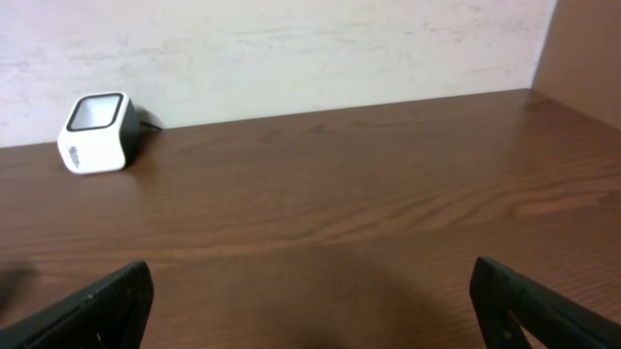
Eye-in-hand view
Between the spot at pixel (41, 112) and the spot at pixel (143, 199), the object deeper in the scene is the spot at pixel (41, 112).
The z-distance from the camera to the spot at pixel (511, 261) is 29 cm.
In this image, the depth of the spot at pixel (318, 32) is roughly 53 cm.
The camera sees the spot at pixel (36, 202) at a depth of 42 cm.
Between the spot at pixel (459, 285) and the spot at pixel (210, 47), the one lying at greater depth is the spot at pixel (210, 47).
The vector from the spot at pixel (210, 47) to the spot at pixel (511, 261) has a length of 51 cm.
